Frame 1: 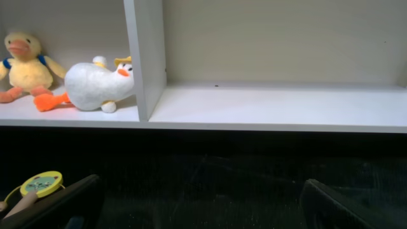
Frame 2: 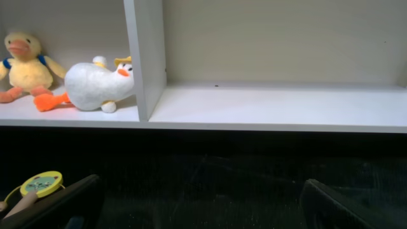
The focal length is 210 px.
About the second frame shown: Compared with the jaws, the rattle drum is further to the left in the image.
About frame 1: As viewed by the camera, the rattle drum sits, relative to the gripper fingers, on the left.
